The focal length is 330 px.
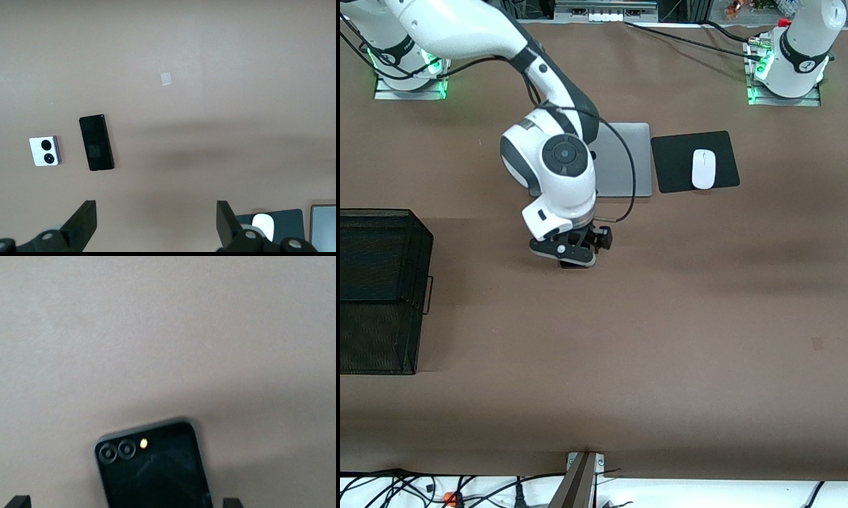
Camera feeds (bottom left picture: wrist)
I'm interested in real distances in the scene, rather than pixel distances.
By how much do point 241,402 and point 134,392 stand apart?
7.8 centimetres

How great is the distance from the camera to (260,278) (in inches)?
9.17

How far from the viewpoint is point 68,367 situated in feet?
0.762

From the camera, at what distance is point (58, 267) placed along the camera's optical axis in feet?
0.748

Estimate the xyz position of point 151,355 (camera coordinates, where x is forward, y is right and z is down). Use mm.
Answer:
(233, -12, -19)

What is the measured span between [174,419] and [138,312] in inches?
3.20

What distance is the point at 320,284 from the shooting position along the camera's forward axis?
0.769 feet

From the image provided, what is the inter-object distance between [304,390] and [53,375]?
0.182 meters

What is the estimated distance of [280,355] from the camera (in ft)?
0.774

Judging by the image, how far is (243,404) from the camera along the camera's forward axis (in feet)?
0.778

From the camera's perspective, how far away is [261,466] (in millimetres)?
240

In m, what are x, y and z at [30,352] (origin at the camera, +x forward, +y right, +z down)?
(0.231, -0.100, -0.021)

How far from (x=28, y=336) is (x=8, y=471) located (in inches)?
4.03

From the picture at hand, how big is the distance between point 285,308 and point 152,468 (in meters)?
0.149

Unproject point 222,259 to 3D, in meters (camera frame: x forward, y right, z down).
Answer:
(0.231, 0.038, -0.086)

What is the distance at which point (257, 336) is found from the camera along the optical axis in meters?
0.235

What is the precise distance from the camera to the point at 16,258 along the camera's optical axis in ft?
0.745

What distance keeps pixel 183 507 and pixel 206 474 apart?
29 mm
